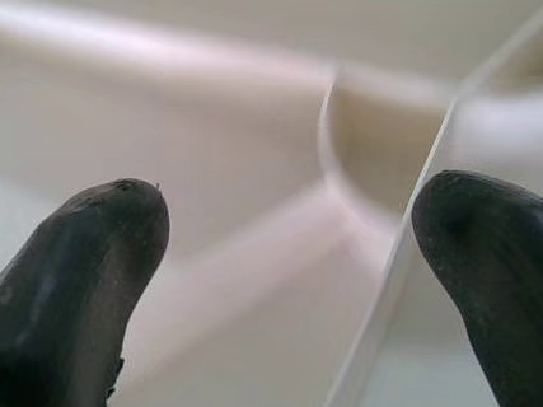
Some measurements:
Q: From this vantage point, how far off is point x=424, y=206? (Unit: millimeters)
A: 94 mm
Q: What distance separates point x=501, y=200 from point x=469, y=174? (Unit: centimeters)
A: 1.2 cm
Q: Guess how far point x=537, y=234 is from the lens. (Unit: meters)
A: 0.071 m
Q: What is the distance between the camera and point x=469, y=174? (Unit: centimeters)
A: 9.0 cm
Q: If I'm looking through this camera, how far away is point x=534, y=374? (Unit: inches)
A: 2.8 in
